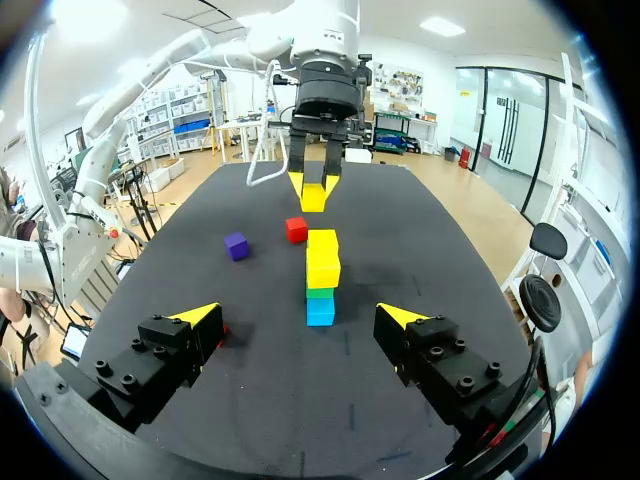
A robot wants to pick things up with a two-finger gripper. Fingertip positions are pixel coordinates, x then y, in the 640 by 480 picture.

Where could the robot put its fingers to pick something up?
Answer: [[222, 256], [251, 244]]

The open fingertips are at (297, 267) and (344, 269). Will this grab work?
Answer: Yes

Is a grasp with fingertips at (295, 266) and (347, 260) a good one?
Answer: Yes

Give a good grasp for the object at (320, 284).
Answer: [[297, 268], [345, 268]]

